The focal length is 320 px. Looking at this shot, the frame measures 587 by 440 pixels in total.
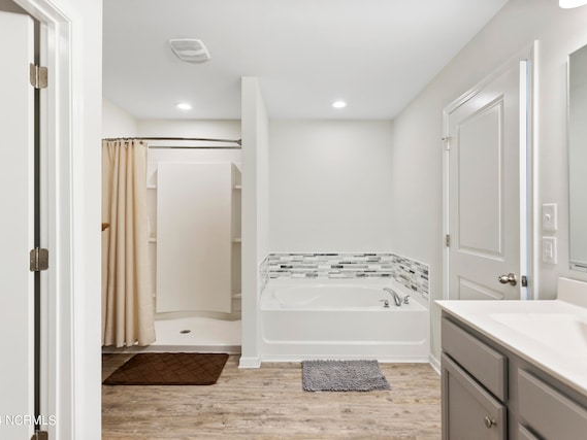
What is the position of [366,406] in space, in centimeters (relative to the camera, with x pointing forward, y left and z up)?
(210, -48, -121)

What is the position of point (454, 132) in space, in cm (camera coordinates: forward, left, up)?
(222, -111, 60)

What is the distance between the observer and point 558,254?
1.40 m

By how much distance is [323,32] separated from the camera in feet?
6.71

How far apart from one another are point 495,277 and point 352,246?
209 centimetres

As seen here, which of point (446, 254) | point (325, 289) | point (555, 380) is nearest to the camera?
point (555, 380)

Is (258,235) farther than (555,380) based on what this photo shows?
Yes

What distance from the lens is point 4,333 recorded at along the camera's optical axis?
118cm

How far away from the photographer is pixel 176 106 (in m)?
3.47

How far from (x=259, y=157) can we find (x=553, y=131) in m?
2.06

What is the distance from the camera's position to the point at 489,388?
1.00m

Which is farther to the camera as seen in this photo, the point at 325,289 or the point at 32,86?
the point at 325,289

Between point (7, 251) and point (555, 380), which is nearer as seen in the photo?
point (555, 380)

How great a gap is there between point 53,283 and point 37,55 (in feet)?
2.89

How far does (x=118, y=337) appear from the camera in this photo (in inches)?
112

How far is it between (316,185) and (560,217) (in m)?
2.58

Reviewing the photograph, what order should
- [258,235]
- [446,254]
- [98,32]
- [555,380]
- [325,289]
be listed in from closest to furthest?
1. [555,380]
2. [98,32]
3. [446,254]
4. [258,235]
5. [325,289]

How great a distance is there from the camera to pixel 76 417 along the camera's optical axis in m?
1.25

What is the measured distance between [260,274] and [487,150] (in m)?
1.98

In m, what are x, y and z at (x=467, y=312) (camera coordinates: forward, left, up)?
(1.21, -0.65, -0.35)

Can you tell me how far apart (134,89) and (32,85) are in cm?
196

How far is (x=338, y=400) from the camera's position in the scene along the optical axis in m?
2.17

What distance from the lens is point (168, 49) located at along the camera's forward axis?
2276mm
